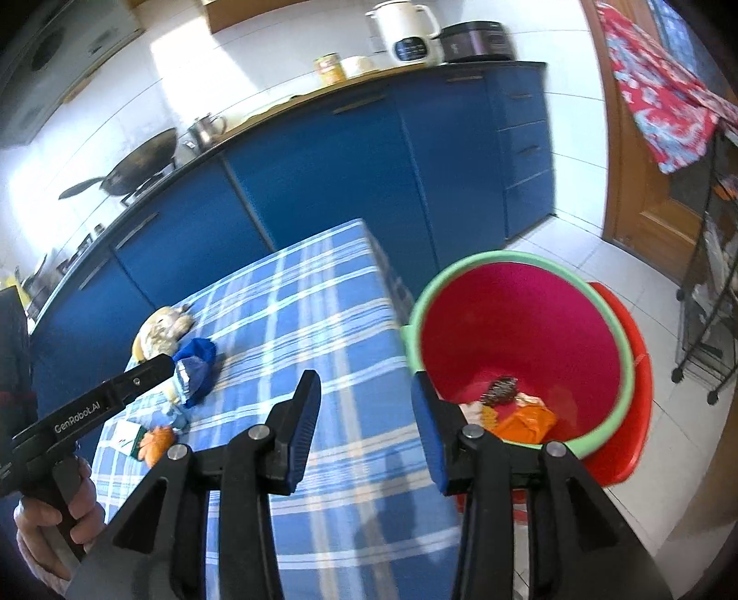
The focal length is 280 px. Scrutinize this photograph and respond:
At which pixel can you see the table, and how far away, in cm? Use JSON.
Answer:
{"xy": [295, 323], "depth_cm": 33.2}

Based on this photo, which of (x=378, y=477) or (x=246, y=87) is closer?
(x=378, y=477)

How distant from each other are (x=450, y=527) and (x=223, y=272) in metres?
0.741

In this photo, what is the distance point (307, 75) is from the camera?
34.02 inches

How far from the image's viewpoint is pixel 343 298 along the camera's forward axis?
1.095ft

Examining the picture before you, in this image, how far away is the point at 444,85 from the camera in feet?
2.092

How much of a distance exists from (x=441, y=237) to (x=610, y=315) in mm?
750

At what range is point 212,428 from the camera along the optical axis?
0.253 meters

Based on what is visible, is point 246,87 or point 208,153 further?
point 246,87

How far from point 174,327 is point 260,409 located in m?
0.282

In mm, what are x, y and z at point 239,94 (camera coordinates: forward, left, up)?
(803, 505, 831)

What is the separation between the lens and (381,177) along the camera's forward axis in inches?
28.99

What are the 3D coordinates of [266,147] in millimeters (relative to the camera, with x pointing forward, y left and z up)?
(571, 239, 375)

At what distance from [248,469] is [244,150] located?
0.689 m

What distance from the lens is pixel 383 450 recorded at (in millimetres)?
190

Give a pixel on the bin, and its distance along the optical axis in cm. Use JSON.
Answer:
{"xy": [521, 351], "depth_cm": 38.7}

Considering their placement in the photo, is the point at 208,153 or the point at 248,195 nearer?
the point at 208,153

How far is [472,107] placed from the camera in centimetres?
71.0

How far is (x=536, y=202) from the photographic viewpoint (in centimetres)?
105.8
